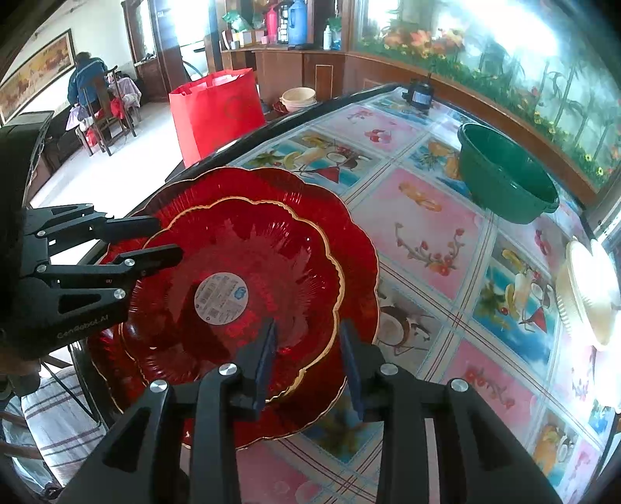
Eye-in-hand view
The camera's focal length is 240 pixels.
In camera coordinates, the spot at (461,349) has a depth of 0.150 metres.
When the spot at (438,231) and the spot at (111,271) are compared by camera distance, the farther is the spot at (438,231).
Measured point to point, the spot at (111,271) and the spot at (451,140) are 0.477 metres apart.
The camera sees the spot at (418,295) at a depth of 0.175 metres.
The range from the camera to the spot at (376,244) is 0.201 metres.
